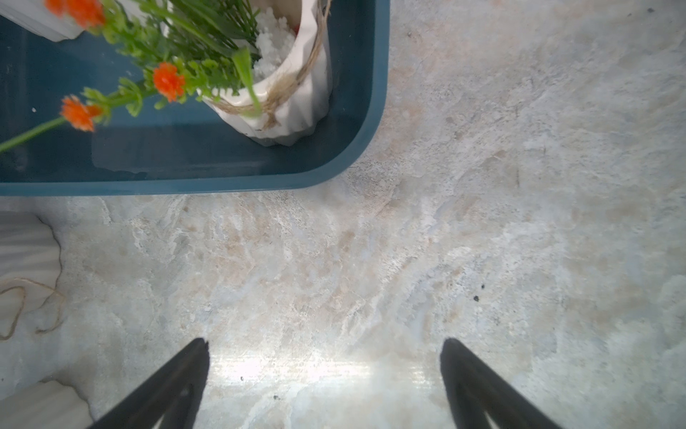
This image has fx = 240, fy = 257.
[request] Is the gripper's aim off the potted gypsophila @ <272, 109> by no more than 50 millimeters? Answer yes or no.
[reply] no
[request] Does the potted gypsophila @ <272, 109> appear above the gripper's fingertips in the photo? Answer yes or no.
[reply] Yes.
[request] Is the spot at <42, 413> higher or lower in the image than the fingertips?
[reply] Lower.
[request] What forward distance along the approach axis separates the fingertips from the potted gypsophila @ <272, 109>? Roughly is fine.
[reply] Approximately 9 centimeters.
